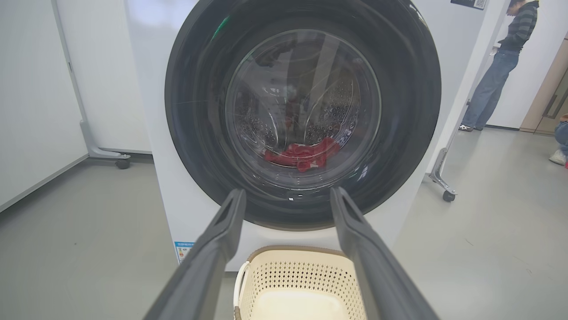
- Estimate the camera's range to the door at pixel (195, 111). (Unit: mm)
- 362 millimeters
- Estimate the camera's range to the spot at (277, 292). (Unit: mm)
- 541 millimeters
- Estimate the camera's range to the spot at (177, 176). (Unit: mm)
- 425 millimeters
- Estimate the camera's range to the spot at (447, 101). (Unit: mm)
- 394 millimeters
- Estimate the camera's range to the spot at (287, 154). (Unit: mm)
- 494 millimeters
